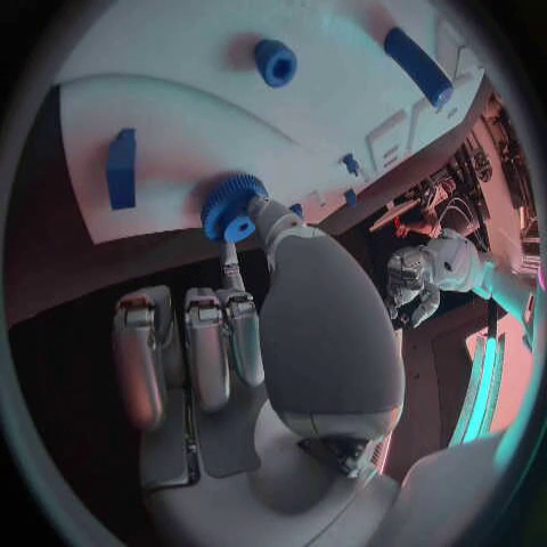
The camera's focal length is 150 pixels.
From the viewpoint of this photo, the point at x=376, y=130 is 11.0 cm away.
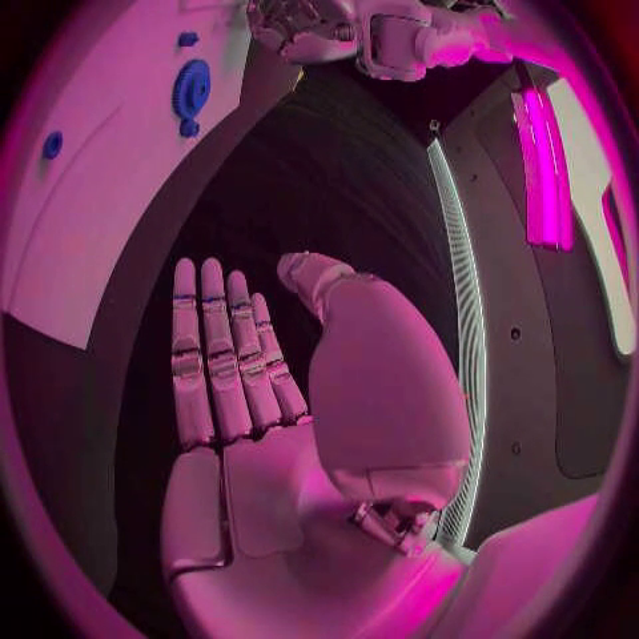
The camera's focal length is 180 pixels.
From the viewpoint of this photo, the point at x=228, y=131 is 25.8 cm away.
